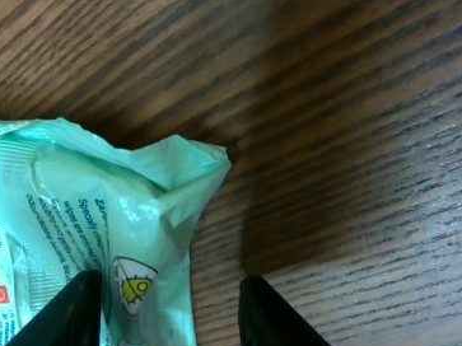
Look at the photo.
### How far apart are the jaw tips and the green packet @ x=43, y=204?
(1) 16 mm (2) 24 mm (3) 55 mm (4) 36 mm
(4) 36 mm

